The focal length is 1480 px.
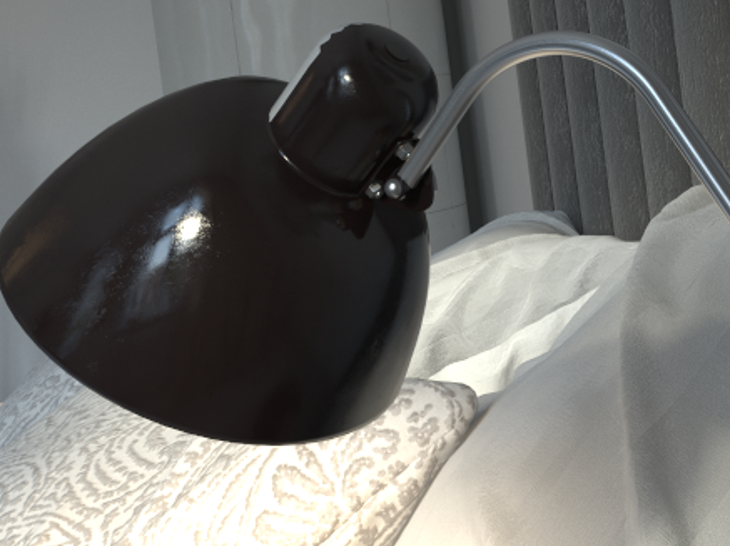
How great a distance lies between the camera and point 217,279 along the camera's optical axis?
0.46 m

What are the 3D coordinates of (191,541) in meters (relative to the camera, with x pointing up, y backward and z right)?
(-0.16, -0.90, -0.11)

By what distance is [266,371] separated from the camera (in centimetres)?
47

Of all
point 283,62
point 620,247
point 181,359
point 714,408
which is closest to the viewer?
point 181,359

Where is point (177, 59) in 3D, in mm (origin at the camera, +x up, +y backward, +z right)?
(502, -3438, -438)

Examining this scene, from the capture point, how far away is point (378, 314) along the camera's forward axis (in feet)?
1.60

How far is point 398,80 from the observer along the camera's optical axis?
0.46m

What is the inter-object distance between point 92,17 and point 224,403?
12.1 feet

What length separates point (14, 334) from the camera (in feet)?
13.4

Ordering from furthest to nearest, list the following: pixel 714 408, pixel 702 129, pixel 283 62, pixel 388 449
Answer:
1. pixel 283 62
2. pixel 702 129
3. pixel 388 449
4. pixel 714 408

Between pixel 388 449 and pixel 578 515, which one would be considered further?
pixel 388 449

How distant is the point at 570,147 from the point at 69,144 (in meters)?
2.38

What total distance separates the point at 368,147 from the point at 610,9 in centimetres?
121

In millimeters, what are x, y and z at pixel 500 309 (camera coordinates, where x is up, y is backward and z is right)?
(-30, -1287, 114)

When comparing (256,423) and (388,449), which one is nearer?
(256,423)

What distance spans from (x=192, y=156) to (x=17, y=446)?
77 centimetres

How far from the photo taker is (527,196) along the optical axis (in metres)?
3.22

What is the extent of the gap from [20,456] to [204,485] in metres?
0.27

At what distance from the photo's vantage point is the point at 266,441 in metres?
0.49

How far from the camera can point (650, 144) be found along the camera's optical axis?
153cm

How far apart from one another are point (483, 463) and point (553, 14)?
3.82 feet

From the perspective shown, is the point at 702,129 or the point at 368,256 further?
the point at 702,129

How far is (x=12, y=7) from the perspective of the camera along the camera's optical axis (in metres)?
4.00
